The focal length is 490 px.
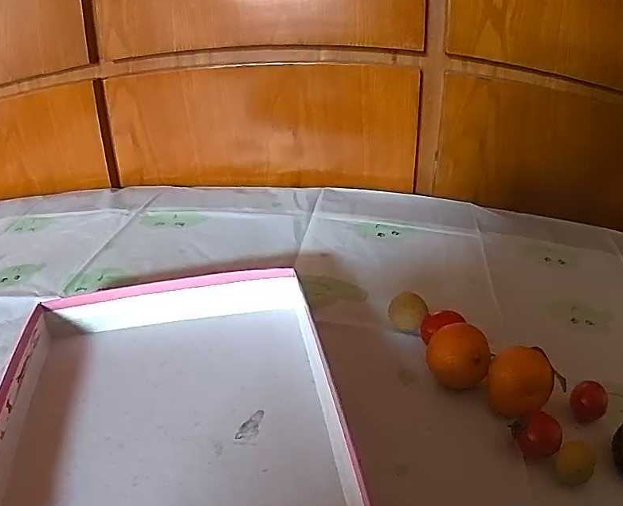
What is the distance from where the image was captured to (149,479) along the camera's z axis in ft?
0.70

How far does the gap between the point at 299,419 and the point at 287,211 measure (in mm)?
273

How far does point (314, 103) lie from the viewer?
0.53 metres

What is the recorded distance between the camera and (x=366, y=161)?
0.55 meters

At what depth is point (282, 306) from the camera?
0.34m

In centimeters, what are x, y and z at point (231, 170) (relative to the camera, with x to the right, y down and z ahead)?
(-9.3, -10.0, 57.7)

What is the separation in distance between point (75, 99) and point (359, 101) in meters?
0.34

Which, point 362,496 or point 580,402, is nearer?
point 362,496

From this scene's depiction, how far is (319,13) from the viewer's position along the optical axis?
1.560 ft

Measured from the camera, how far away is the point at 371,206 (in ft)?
1.66

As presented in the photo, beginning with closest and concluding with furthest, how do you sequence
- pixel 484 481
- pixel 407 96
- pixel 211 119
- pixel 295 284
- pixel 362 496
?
pixel 362 496, pixel 484 481, pixel 295 284, pixel 407 96, pixel 211 119

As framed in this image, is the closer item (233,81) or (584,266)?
(584,266)

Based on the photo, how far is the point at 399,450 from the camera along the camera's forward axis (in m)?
0.24

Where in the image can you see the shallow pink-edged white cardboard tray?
[369, 497]

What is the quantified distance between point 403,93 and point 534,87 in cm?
14.5

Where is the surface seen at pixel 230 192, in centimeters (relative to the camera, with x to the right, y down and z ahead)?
(-8.8, -6.9, 54.0)

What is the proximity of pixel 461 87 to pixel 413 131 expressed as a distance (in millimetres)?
76

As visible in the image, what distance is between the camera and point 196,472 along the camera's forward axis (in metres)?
0.22
